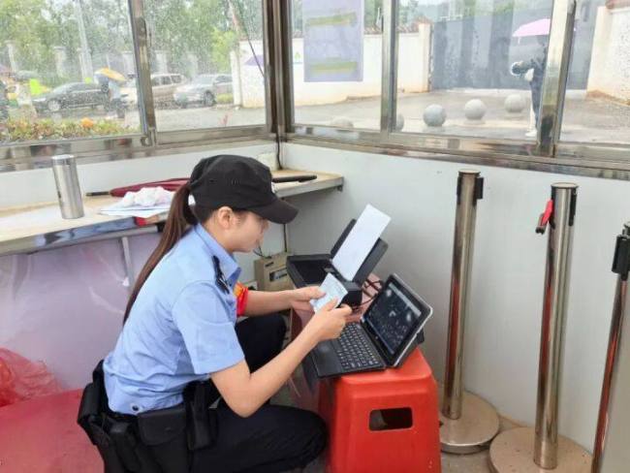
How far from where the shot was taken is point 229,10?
2145mm

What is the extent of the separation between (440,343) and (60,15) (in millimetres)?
1877

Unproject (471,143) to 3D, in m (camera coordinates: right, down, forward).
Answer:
(0.53, -0.31, 1.60)

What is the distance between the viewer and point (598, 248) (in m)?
1.34

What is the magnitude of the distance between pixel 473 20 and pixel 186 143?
1266mm

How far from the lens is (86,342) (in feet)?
5.73

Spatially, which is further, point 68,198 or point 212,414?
point 68,198

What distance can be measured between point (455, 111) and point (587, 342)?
878mm

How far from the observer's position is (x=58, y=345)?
1692 millimetres

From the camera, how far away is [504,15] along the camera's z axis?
4.88ft

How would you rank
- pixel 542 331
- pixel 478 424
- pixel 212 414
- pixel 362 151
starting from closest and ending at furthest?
pixel 212 414
pixel 542 331
pixel 478 424
pixel 362 151

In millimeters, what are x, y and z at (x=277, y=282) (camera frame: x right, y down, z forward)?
(-195, 240, 2459)

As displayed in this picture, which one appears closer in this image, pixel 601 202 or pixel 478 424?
pixel 601 202

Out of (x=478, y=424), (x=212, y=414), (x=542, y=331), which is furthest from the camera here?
(x=478, y=424)

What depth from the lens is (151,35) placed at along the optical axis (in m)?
1.93

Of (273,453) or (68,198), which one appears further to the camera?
(68,198)

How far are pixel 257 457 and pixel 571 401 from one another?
3.35 ft

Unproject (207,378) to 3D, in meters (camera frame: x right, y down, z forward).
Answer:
(-0.27, 0.35, 1.17)

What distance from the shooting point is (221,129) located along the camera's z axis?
2250 mm

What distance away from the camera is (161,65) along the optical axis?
199 centimetres

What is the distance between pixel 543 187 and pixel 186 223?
1.05 m

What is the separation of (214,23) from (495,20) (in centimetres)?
122

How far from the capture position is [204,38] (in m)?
2.09
